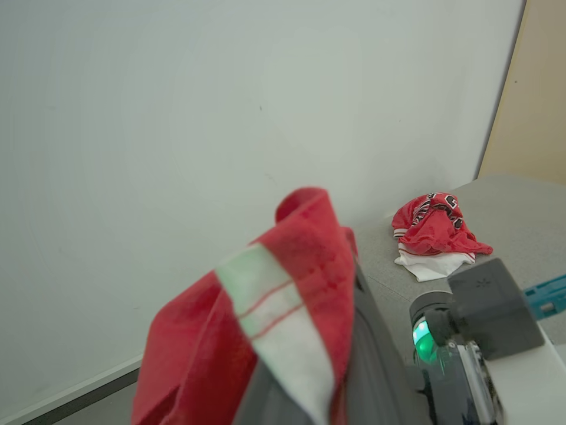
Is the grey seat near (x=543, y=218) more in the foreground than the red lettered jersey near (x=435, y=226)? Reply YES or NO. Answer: NO
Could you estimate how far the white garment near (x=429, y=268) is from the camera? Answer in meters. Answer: around 0.503 meters
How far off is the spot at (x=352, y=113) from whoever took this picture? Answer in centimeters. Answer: around 84.1 centimeters
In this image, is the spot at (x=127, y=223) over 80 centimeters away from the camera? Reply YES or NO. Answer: NO
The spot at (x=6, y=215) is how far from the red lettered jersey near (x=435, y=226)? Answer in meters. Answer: around 0.708 meters
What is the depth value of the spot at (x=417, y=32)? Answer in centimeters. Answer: around 88.2 centimeters
